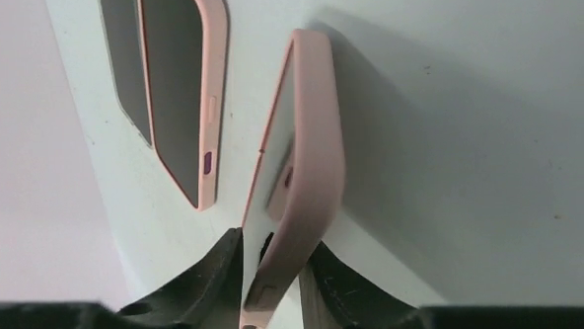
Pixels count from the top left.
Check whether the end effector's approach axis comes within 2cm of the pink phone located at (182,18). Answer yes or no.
No.

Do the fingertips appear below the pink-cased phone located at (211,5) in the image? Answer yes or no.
Yes.

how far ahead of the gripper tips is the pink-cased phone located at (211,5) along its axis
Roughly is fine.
Roughly 9cm.

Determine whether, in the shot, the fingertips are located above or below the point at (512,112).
Below.

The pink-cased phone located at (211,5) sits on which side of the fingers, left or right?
Left.

